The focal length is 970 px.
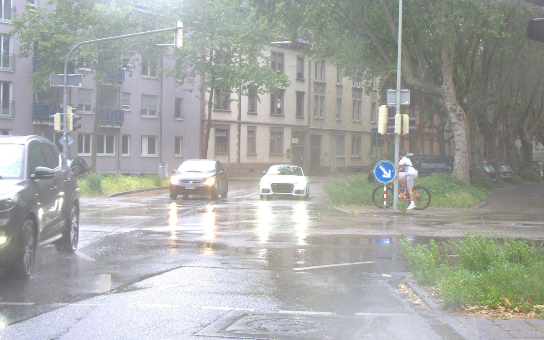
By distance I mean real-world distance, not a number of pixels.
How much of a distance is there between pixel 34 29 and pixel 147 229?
35790 mm

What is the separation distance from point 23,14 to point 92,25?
371 cm

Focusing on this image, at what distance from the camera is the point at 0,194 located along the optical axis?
10892 mm

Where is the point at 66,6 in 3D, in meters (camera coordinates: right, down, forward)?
(-10.92, -8.55, 52.11)

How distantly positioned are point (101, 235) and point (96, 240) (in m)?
0.52

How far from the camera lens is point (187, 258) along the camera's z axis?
1333cm

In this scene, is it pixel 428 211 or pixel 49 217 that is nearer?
pixel 49 217

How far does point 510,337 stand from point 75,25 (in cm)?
5529

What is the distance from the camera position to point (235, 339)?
7.96 meters

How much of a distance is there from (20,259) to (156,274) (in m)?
1.60

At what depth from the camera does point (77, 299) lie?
31.8 ft

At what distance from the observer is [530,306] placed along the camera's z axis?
9427 millimetres

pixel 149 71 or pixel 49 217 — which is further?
pixel 149 71

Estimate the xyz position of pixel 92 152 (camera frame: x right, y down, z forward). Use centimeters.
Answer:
(-1141, -88, 6239)

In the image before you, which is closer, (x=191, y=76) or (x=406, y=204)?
(x=406, y=204)

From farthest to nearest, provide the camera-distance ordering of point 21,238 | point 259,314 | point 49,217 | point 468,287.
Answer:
1. point 49,217
2. point 21,238
3. point 468,287
4. point 259,314

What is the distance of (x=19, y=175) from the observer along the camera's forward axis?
35.4 feet

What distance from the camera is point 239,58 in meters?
63.7

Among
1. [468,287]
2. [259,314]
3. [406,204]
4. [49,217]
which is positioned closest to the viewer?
[259,314]

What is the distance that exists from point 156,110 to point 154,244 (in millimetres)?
53022

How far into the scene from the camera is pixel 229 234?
57.2 feet

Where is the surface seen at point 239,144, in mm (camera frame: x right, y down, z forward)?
(-2388, -1761, 76351)

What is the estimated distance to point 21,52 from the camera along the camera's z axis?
57069 millimetres
